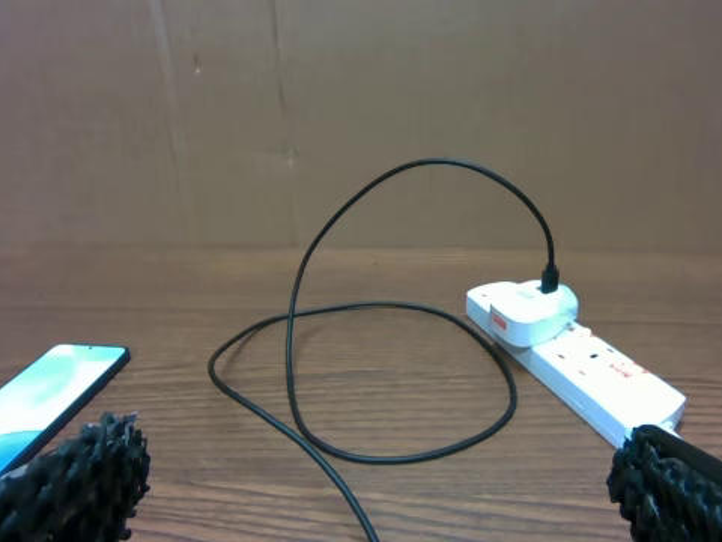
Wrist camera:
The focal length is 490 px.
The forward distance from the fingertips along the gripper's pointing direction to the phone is 191 mm.
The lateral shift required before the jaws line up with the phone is 274 mm left.
